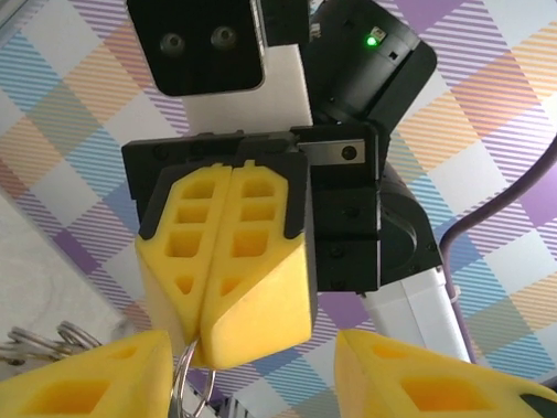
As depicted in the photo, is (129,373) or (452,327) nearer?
(129,373)

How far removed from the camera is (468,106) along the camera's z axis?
61.7cm

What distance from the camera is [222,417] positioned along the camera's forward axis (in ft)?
2.60

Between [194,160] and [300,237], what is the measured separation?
0.211ft

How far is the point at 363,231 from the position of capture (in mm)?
177

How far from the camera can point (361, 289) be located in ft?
0.60

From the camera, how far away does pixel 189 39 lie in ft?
0.46

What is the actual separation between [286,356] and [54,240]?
457 millimetres

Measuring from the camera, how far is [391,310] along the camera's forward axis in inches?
11.51

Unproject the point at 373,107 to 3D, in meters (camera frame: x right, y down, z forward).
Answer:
(0.051, -0.055, 0.236)

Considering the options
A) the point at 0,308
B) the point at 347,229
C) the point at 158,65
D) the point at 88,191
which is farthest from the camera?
the point at 88,191

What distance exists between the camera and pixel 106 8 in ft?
1.89

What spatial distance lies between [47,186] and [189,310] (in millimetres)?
681

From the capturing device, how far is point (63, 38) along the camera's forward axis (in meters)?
0.59

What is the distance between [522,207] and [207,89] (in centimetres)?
65.3

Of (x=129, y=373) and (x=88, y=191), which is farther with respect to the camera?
(x=88, y=191)

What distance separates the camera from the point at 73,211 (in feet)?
2.30

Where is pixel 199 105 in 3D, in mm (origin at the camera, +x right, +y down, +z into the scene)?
(-32, -42, 172)

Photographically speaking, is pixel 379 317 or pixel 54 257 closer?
pixel 379 317

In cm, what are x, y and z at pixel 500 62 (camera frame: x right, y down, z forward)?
(29.8, -19.8, 59.1)

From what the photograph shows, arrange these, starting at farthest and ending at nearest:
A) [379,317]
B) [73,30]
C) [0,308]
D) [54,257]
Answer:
1. [54,257]
2. [73,30]
3. [0,308]
4. [379,317]

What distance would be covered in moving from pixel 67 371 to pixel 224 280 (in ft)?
0.15

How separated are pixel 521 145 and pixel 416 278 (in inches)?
18.30
